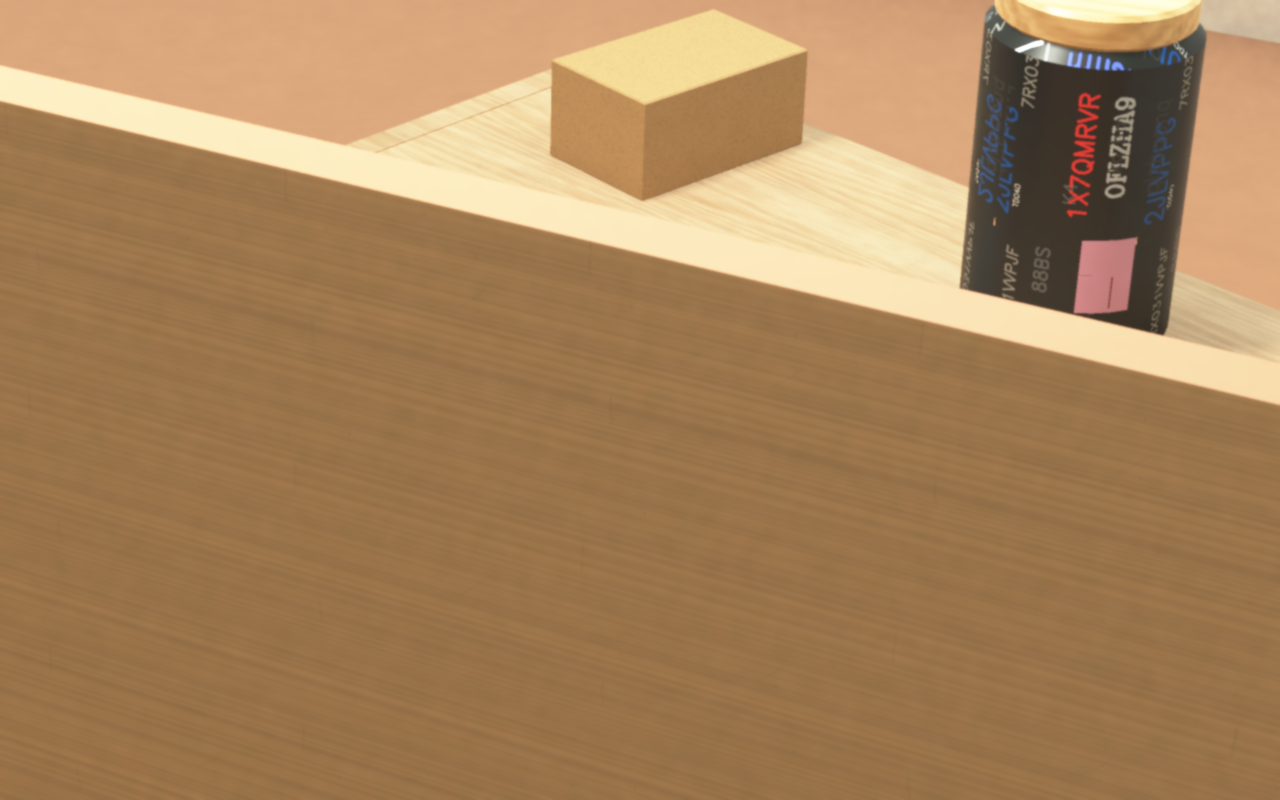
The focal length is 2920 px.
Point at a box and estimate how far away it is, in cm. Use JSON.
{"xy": [677, 103], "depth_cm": 131.2}
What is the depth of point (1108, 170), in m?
1.147
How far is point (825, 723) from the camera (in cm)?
77.0
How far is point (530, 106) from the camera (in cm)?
141.1
